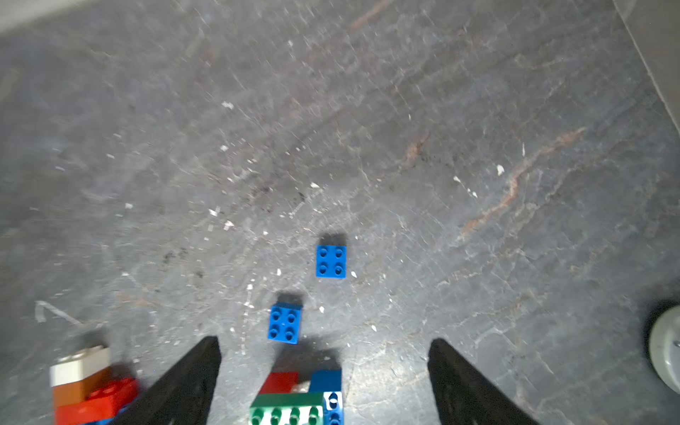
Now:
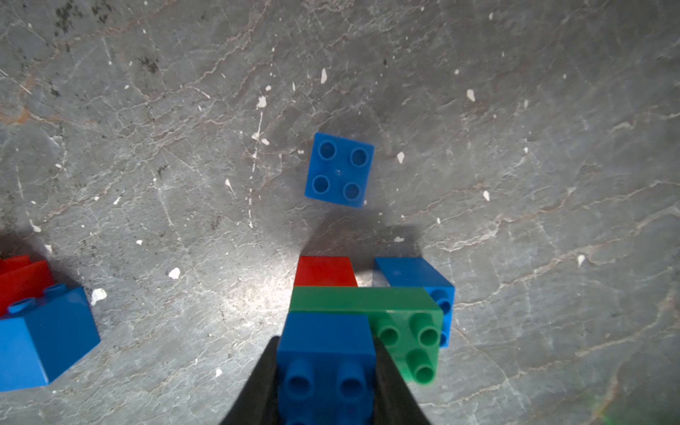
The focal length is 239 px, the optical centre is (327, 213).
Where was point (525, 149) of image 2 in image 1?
[390, 300]
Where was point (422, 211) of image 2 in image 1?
[338, 340]
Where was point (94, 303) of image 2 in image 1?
hidden
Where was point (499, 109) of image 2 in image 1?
[370, 280]
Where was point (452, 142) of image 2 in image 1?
[348, 299]
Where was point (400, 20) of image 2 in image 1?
[313, 244]
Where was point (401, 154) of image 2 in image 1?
[321, 307]
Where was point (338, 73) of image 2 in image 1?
[286, 270]
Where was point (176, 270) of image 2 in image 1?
hidden
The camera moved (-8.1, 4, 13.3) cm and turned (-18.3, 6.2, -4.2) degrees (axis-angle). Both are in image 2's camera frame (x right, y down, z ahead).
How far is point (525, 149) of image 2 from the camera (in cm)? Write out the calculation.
In image 1: (390, 300)
Lens distortion: small
Without the rotation = (390, 300) rotated by (18.3, -6.2, 4.2) degrees = (357, 222)
Parallax in x = 357 - 525 = -168 px
Pixels from centre = 357 - 327 = 30 px
Depth = (focal length * move right - pixels from centre * move ahead) / parallax = (239 * (-8.1) - 30 * 13.3) / (-168) = (-1935.9 - 399) / (-168) = -2334.9 / (-168) = 13.9 cm
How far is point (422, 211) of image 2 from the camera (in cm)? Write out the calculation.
In image 1: (338, 340)
Lens distortion: small, but non-square pixels can throw off triangulation
Estimated depth ≈ 14.3 cm
